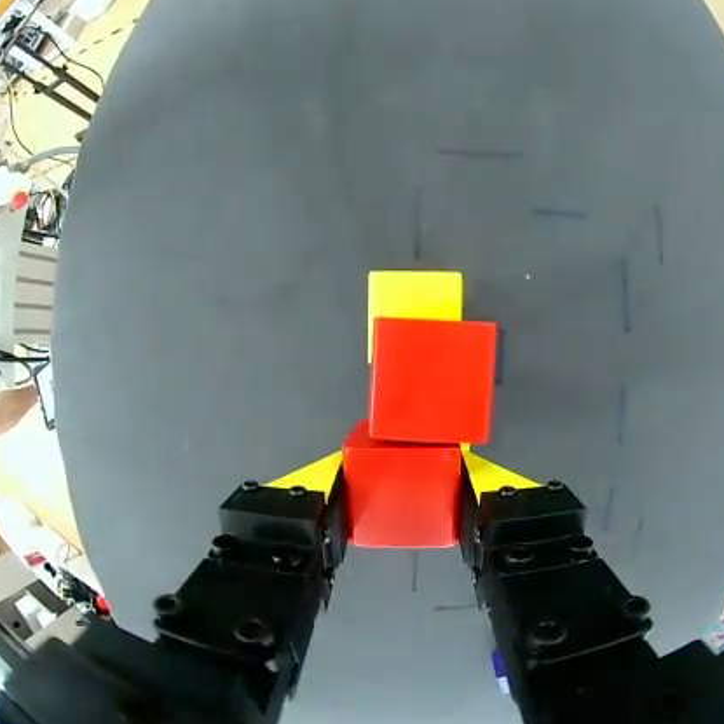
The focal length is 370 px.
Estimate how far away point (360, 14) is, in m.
0.210
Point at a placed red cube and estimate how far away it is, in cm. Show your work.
Location: (435, 379)
Opposite edges: (372, 377), (494, 385)
Apparent size = √((494 - 372)² + (385 - 377)²) = 122 px
Physical size ≈ 2.8 cm
Depth = focal length · physical size / apparent size = 370 · 2.8 / 122 = 8.5 cm
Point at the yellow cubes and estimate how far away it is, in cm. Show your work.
Location: (414, 292)
Opposite edges: (368, 316), (461, 316)
Apparent size = 461 - 368 = 93 px
Physical size ≈ 2.9 cm
Depth = focal length · physical size / apparent size = 370 · 2.9 / 93 = 11.5 cm
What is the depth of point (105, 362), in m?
0.210
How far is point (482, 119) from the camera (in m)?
0.205
